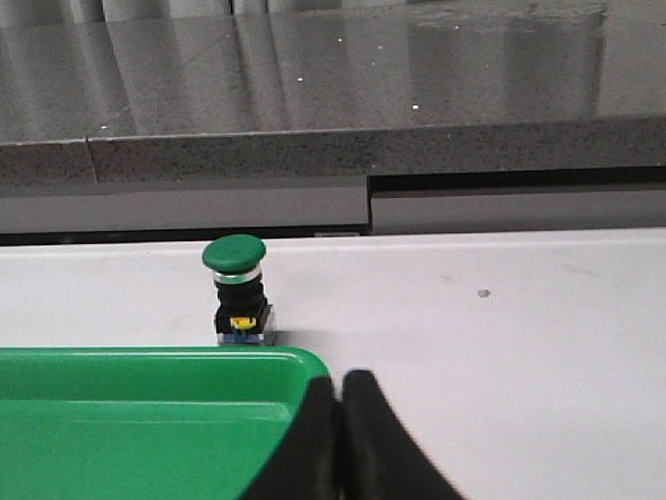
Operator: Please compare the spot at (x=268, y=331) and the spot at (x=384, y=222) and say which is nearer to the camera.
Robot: The spot at (x=268, y=331).
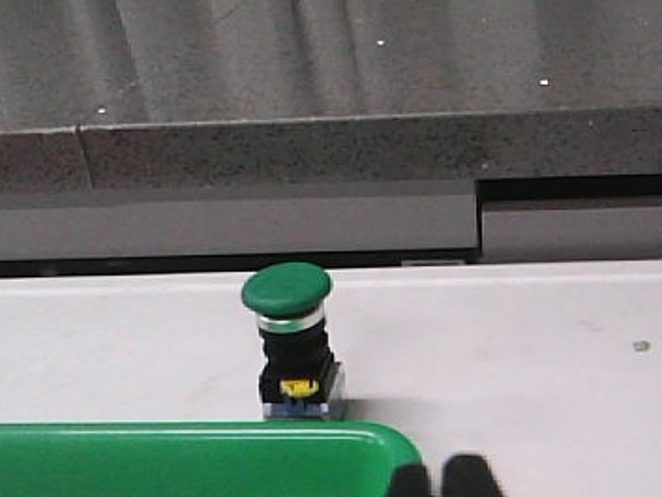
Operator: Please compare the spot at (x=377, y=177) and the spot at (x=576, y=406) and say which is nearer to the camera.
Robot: The spot at (x=576, y=406).
